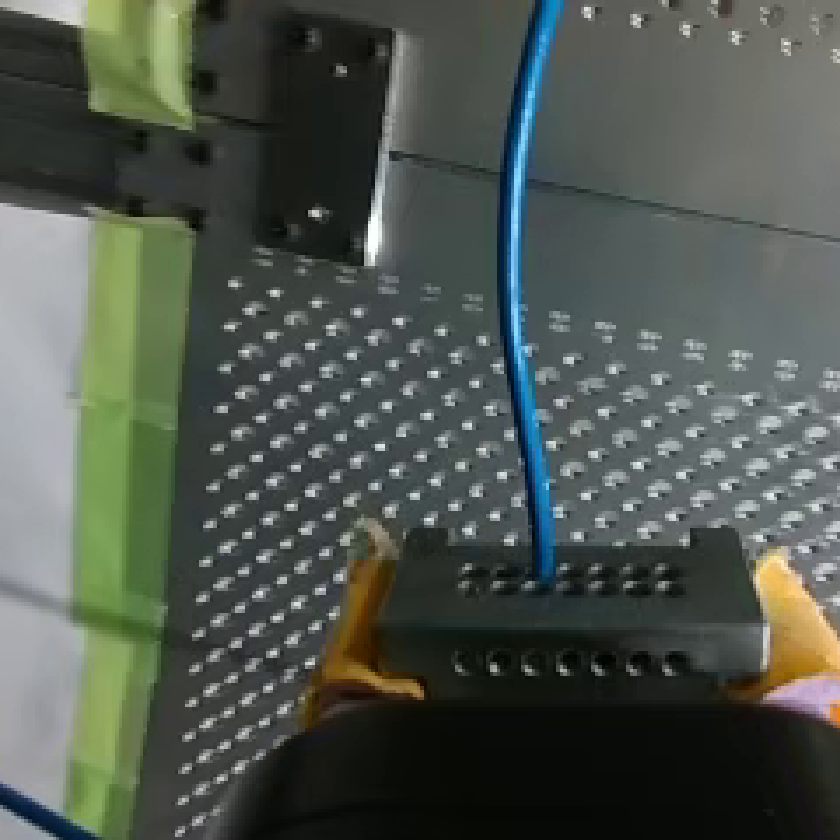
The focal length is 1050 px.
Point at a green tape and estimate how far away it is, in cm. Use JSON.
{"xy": [131, 351], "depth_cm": 50.2}
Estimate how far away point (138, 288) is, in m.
0.492
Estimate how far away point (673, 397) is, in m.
0.459
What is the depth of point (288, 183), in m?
0.462
